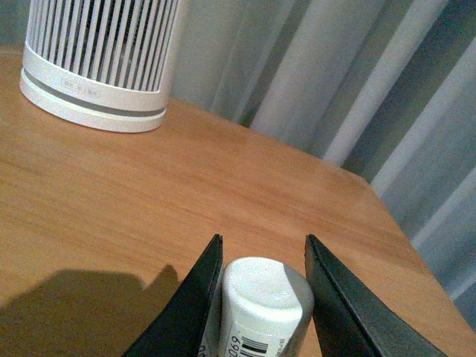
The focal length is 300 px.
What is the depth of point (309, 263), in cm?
9.3
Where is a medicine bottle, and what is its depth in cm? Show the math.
Location: (264, 298)
Endpoints: (223, 305), (312, 312)
Size in the image = sqrt((312 - 223)**2 + (312 - 305)**2) = 89 px
Real size ~ 2.4 cm
Distance from the camera = focal length * real size / size in the image = 300 * 2.4 / 89 = 8.1 cm
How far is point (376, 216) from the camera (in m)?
0.360
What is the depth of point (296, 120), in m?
0.473
